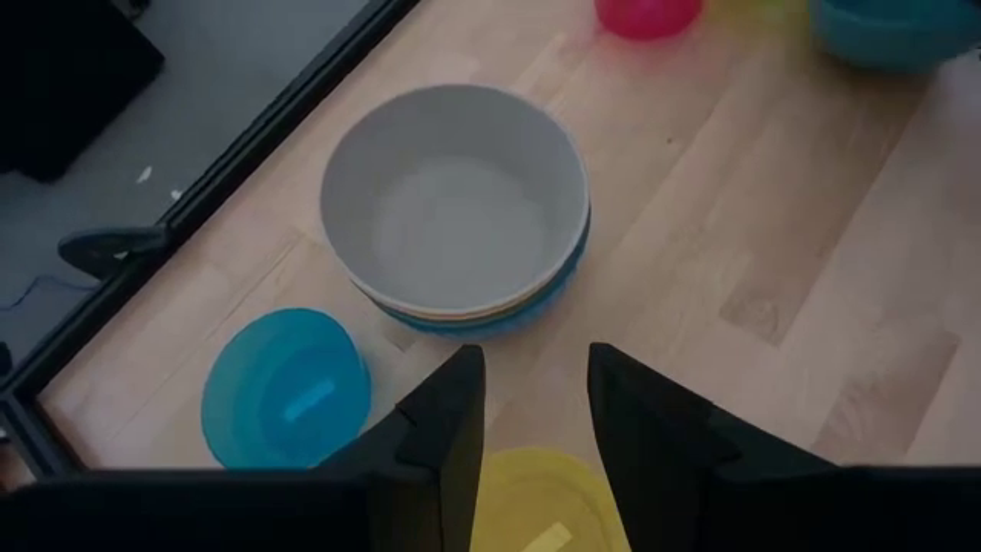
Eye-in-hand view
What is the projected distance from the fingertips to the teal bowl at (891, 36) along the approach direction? 12.2 in.
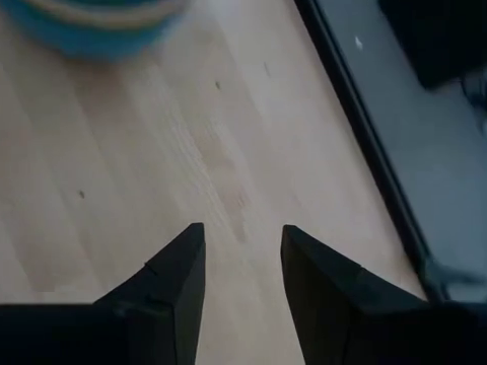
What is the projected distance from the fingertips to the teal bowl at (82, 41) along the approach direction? 6.3 in.
